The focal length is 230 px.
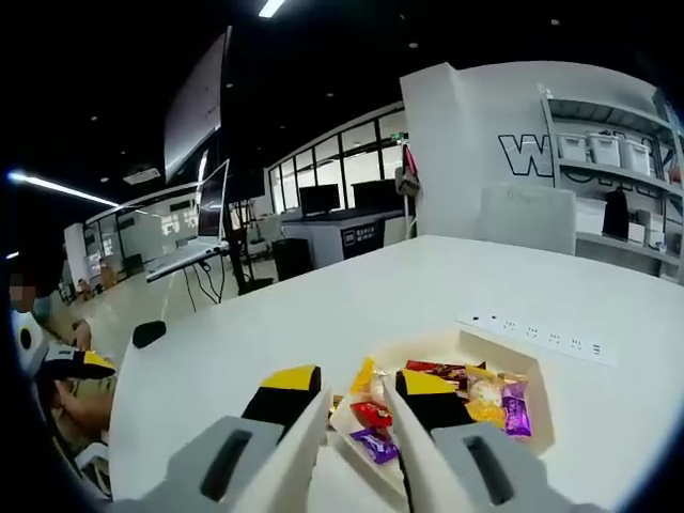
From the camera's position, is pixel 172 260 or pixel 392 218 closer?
pixel 172 260

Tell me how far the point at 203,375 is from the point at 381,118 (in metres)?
4.04

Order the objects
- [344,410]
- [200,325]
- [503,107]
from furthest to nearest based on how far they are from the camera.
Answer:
[503,107]
[200,325]
[344,410]

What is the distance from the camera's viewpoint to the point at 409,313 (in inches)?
15.28

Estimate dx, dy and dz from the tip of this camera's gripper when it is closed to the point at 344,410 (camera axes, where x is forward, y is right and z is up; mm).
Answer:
(48, -22, -75)

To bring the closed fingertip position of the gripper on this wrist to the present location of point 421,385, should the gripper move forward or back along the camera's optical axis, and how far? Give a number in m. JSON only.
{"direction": "back", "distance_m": 0.039}

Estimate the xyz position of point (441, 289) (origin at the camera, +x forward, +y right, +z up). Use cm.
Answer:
(46.7, 18.8, -4.5)

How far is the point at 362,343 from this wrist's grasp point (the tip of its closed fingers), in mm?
202

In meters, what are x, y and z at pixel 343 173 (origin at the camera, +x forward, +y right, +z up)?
(4.110, -0.240, 1.842)

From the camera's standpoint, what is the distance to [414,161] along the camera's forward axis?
236.9 centimetres

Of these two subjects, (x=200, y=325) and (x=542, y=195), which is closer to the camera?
(x=200, y=325)

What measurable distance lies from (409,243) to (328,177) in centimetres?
400.8

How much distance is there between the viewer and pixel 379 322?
37.3 cm

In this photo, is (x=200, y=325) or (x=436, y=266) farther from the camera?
(x=436, y=266)

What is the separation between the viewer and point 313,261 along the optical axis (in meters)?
2.55

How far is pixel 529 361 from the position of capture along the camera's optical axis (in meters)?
0.18

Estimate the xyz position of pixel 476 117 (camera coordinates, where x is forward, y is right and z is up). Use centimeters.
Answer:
(179.5, 131.7, 166.0)

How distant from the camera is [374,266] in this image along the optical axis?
0.66 m

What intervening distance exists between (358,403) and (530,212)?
247.5cm

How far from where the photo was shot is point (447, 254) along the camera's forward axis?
700 mm

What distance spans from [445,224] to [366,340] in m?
2.37

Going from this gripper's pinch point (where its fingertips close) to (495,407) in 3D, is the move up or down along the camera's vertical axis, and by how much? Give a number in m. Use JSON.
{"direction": "down", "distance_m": 0.066}

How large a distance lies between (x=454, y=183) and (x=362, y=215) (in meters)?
1.08

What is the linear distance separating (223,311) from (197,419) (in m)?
0.32

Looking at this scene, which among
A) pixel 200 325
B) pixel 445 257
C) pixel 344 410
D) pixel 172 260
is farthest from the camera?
pixel 445 257

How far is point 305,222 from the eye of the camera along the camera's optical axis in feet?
8.11

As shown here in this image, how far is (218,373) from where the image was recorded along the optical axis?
26.0 cm
